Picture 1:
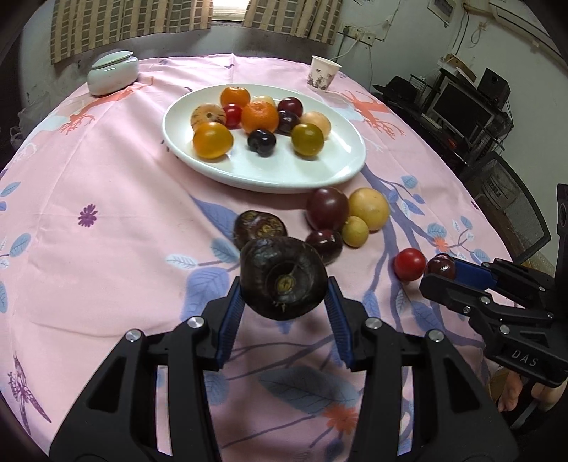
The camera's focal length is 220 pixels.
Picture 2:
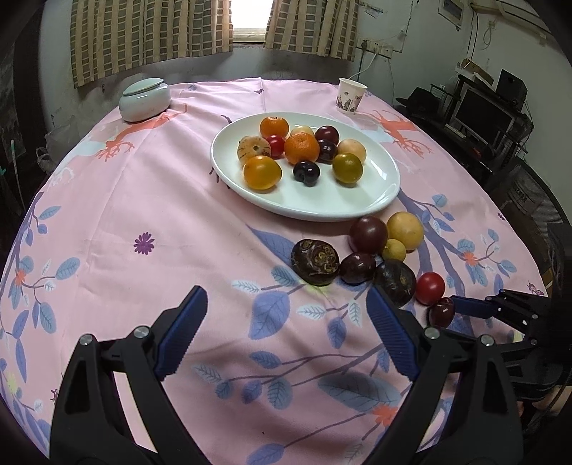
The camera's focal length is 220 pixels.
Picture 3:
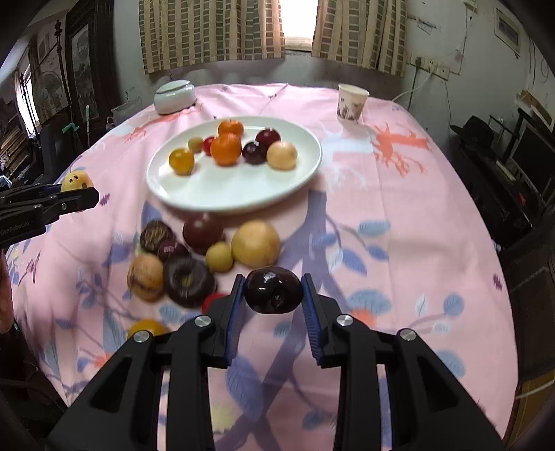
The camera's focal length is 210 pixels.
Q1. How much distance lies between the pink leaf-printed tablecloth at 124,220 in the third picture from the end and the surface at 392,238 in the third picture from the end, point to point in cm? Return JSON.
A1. {"result_cm": 26.1}

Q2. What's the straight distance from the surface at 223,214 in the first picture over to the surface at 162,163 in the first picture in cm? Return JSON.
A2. {"result_cm": 9.8}

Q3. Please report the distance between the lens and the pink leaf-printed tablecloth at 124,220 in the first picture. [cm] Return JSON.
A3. {"result_cm": 15.3}

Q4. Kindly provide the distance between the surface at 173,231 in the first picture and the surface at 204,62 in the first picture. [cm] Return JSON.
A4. {"result_cm": 55.1}

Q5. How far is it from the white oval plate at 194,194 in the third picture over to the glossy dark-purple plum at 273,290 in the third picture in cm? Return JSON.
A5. {"result_cm": 20.2}

